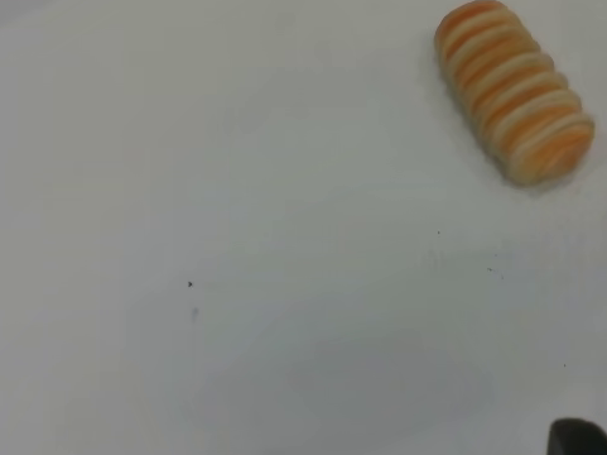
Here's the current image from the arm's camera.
Input: Across, is the bread bigger than 0.03 m? True or false?
Output: True
